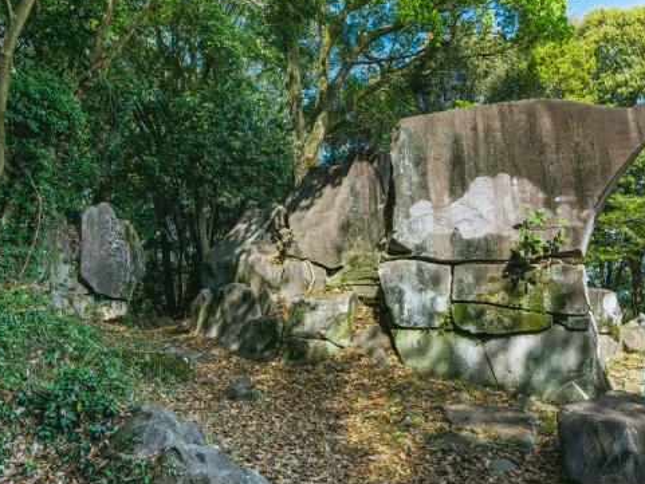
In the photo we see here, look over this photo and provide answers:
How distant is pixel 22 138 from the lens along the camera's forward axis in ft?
27.8

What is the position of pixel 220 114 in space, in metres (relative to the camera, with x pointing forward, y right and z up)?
(12.50, -2.47, 3.10)

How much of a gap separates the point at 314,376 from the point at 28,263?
204 inches

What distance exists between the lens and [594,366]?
6.66 metres

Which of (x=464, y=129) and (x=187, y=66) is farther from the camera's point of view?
(x=187, y=66)

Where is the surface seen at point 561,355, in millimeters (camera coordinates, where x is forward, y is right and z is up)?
(6735, 3132, -1495)

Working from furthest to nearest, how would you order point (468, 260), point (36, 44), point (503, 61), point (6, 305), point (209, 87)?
1. point (503, 61)
2. point (209, 87)
3. point (36, 44)
4. point (468, 260)
5. point (6, 305)

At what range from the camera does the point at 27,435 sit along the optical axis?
4.28 meters

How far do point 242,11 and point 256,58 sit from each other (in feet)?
5.41

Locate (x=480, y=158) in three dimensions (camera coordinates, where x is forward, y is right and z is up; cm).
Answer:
(759, 234, 123)

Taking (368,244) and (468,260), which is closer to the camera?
(468,260)

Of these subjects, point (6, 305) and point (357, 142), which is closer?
point (6, 305)

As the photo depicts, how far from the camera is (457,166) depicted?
25.3 ft

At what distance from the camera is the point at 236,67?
13138 millimetres

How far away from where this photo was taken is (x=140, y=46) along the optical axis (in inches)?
503

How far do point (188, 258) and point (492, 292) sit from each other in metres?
10.1

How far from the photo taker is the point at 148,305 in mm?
17000

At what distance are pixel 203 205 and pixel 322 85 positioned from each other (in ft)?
14.7

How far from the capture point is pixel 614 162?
698 centimetres

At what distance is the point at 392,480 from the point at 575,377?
3206mm

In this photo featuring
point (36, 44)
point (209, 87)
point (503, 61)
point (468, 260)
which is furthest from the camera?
point (503, 61)

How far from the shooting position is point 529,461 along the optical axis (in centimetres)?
510

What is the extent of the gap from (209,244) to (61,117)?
6418mm
